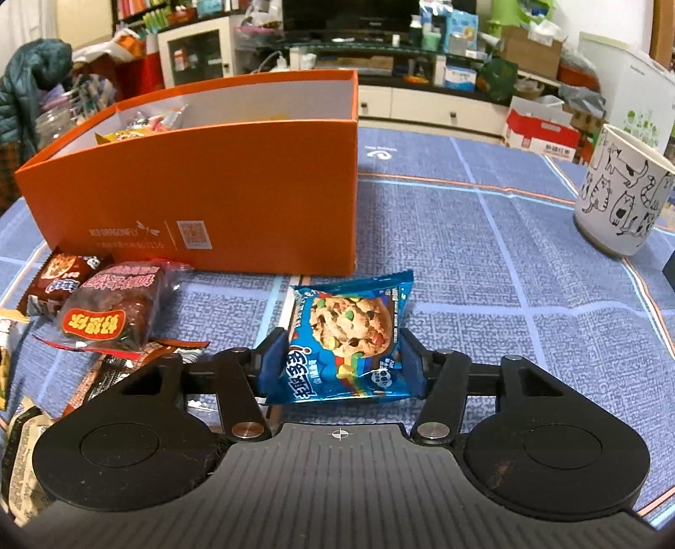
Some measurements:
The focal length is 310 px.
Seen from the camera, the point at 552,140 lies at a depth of 106.5 centimeters.
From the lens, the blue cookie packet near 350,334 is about 14.4 centimeters away.
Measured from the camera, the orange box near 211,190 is 15.6 centimeters away.
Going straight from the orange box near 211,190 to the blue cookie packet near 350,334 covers 10.5 centimeters.
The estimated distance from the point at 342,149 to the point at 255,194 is 5.2 centimeters.
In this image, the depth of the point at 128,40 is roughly 105.6 centimeters.
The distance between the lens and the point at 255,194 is 15.8 centimeters.
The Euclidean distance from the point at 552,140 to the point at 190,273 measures 142.6 centimeters.
